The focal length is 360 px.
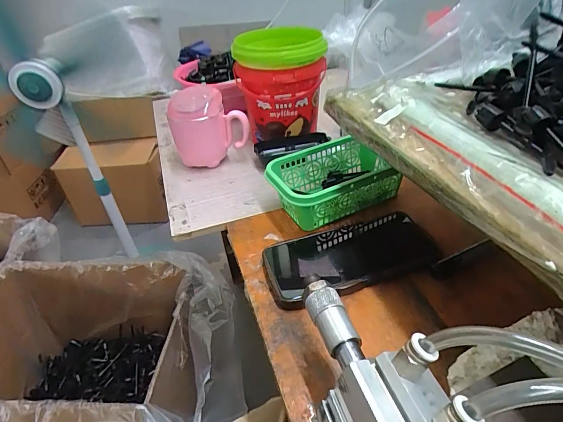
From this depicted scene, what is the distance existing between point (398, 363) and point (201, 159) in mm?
438

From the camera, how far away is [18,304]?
0.81m

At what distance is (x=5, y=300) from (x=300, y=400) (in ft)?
2.59

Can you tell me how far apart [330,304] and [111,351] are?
811 millimetres

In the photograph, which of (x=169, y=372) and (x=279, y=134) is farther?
(x=169, y=372)

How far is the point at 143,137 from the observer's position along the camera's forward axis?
4.801 feet

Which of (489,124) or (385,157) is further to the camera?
(385,157)

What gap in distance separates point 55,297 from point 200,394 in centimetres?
52.0

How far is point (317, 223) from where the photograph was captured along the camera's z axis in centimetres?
40.4

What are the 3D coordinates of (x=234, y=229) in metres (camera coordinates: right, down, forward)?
(-0.055, 0.021, 0.422)

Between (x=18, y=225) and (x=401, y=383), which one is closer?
(x=401, y=383)

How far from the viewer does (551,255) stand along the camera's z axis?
170mm

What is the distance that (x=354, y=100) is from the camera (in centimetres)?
34.3

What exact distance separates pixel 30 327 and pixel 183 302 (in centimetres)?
44.9

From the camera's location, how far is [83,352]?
2.908ft

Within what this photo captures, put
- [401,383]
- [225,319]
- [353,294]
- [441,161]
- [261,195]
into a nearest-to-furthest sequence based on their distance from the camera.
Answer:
[401,383] < [441,161] < [353,294] < [261,195] < [225,319]

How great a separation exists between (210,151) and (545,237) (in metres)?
0.44

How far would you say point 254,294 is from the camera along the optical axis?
0.34 metres

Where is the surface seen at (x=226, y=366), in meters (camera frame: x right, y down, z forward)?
(-0.089, 0.252, 0.587)

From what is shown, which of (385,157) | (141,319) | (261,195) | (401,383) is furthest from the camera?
(141,319)

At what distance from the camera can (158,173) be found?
1485mm

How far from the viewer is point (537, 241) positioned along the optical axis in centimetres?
17.7

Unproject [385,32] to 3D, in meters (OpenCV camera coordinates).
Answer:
(0.160, -0.274, 0.556)
